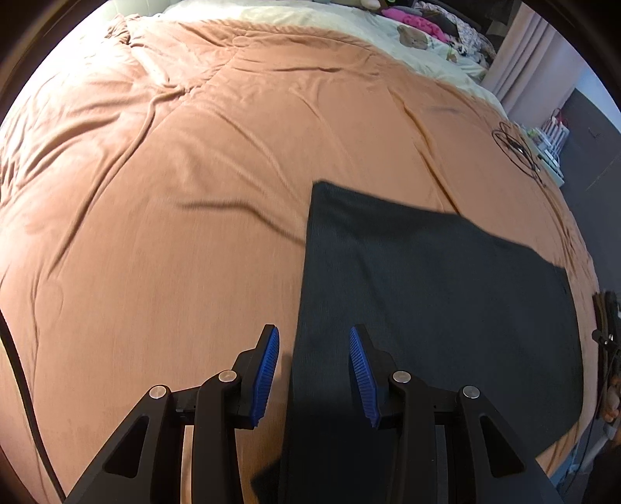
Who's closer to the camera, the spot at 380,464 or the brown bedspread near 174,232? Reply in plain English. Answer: That's the spot at 380,464.
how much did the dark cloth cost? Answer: can't tell from a photo
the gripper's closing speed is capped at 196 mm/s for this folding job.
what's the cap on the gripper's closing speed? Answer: the closing speed is capped at 196 mm/s.
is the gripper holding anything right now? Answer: no, its fingers are open and empty
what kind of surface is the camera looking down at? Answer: a bed with an orange-brown cover
